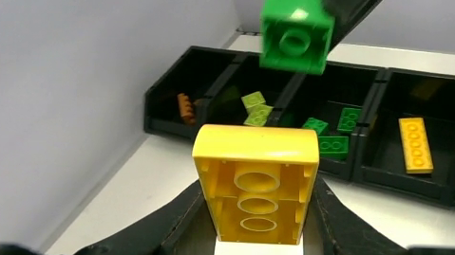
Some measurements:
### Assuming the green brick at column 296, row 27 stays put, should the yellow brick at column 417, row 153 be carried down or up in the picture to reach it?
Up

### Is the yellow brick at column 417, row 153 thinner than 1.7 cm in width?
No

### Against the yellow brick at column 417, row 153 as a reference, what is the depth of the green brick at column 296, row 27 relative to the camera? Answer farther or closer.
Closer

### Someone wants to drag the green brick at column 296, row 27 to the yellow brick at column 417, row 153. Do they drag it right or left in the picture?
Right

